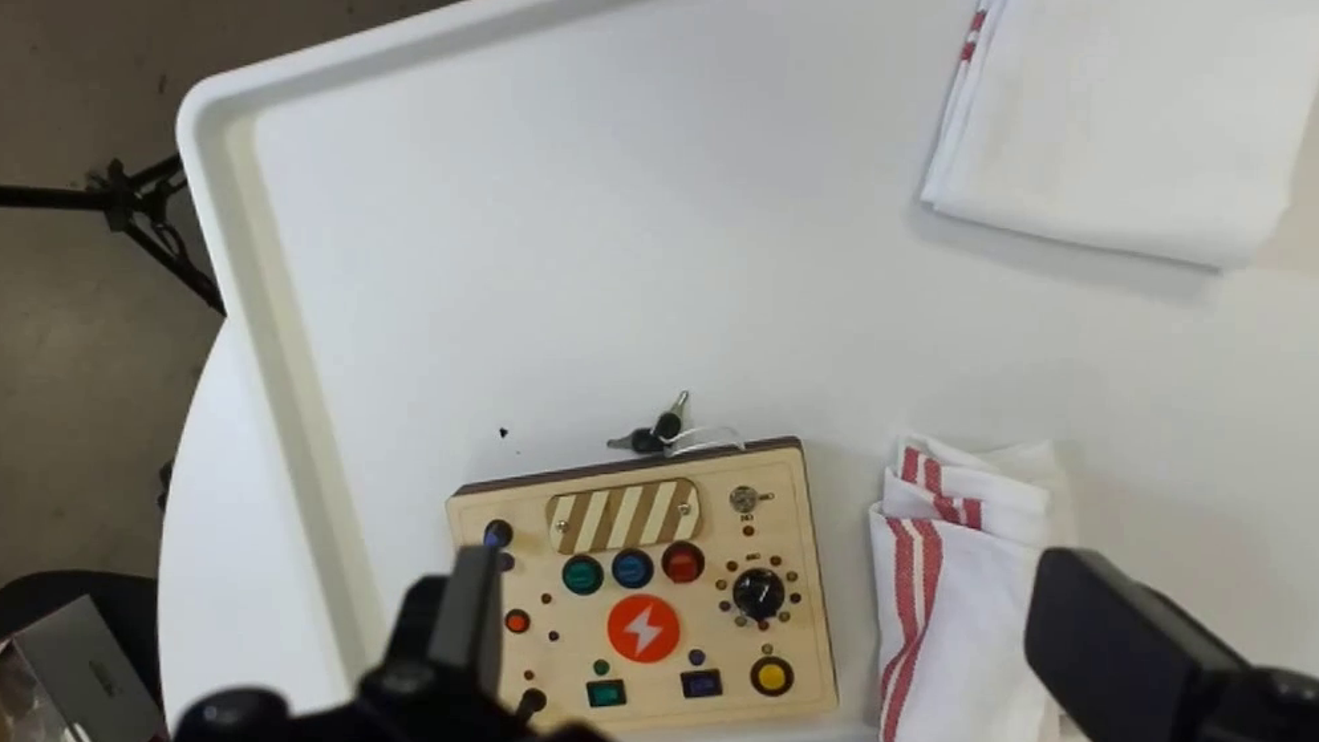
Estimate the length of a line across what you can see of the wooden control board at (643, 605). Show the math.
True size ≈ 15.3 cm
Edges: (624, 463), (660, 726)
Size in the image = √((660 - 624)² + (726 - 463)²) = 265 px
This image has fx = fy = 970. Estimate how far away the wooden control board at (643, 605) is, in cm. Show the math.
Depth = focal length · true size / size in the image = 970 · 15.3 / 265 = 56.0 cm
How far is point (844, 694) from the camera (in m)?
0.554
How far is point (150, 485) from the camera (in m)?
1.606
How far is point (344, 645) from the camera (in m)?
0.591
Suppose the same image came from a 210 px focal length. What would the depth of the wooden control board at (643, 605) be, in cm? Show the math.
Depth = focal length · true size / size in the image = 210 · 15.3 / 265 = 12.1 cm
